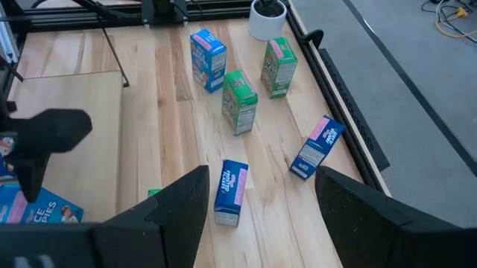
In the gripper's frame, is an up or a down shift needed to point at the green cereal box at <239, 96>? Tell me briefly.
Shift down.
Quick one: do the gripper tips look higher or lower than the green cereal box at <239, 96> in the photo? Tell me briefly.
In the photo, the gripper tips appear lower than the green cereal box at <239, 96>.
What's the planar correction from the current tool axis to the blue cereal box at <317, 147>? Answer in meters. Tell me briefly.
Move the gripper 0.113 m right and 0.103 m down.
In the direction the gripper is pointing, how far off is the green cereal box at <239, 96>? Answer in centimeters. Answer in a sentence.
Measured along the approach axis, the fingertips are short of the green cereal box at <239, 96> by 33.6 cm.
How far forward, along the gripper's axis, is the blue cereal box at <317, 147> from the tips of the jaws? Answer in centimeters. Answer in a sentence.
The blue cereal box at <317, 147> lies ahead of the gripper tips, along the gripper axis, by 27.1 cm.
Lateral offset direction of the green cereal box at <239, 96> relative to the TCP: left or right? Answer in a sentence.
Relative to my fingers, the green cereal box at <239, 96> is on my left.
